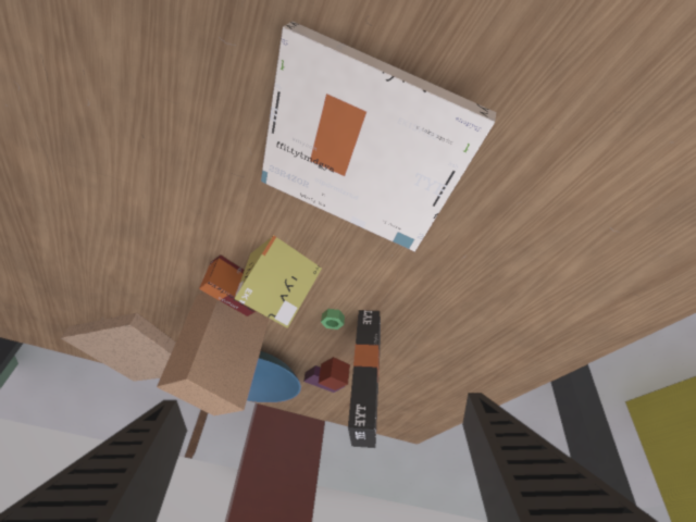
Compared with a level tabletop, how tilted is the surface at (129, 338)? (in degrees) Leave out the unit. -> 0
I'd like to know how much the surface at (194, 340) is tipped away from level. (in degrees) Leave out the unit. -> 90
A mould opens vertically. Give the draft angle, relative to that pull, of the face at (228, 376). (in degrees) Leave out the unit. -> 0
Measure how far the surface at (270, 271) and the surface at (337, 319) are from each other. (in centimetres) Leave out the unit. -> 12.2
